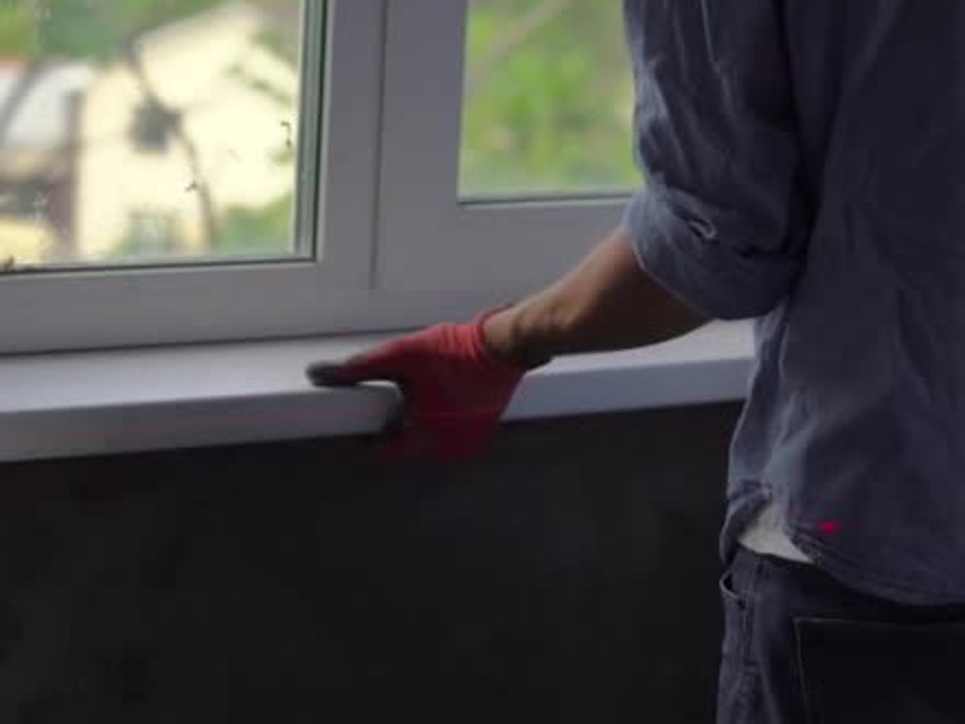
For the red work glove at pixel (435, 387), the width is 0.1 metres.
